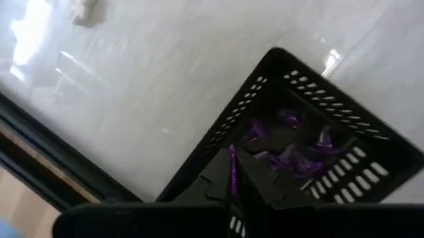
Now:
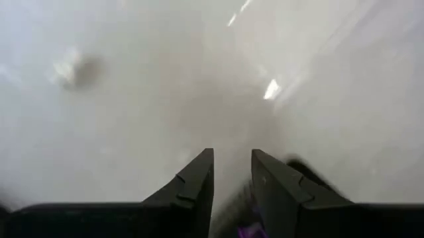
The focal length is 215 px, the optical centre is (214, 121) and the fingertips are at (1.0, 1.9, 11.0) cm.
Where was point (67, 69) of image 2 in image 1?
[80, 8]
